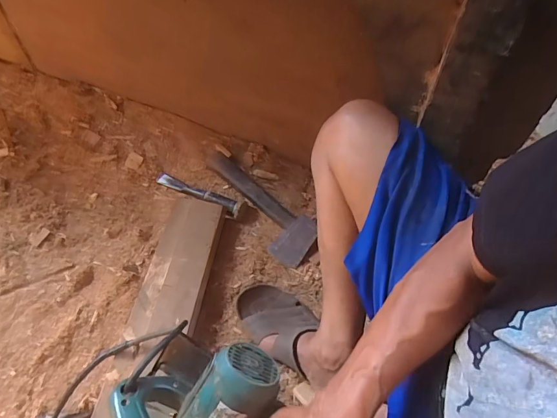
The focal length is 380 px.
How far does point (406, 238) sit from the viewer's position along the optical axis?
0.503 meters

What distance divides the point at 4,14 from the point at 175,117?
0.483 m

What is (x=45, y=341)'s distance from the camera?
0.667m

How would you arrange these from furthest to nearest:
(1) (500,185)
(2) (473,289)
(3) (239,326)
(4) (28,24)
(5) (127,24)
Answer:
(4) (28,24), (5) (127,24), (3) (239,326), (2) (473,289), (1) (500,185)

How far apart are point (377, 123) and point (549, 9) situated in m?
0.214

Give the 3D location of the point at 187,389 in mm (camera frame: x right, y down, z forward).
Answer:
(-120, 237, 498)

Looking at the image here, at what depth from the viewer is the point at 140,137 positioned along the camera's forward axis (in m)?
0.948

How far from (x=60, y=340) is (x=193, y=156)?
47.8 centimetres

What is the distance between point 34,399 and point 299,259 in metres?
0.522

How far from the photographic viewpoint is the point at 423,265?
0.415 meters

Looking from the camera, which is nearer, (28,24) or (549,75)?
(549,75)

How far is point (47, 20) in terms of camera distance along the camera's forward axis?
879mm

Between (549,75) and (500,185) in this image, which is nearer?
(500,185)

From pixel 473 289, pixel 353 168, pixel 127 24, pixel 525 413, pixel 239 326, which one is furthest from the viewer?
pixel 127 24

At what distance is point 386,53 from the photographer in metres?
0.554

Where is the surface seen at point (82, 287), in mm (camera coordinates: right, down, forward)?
(-386, 155, 740)

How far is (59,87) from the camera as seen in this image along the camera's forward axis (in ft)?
3.301

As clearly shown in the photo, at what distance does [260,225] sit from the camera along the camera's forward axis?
842 mm

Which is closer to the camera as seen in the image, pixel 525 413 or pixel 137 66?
pixel 525 413

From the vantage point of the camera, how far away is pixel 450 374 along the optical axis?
0.380 metres

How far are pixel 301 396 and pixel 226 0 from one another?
2.245 feet

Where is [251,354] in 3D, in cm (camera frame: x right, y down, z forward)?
(-3.2, 17.4, 45.6)

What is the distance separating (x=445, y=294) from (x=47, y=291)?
70.4 cm
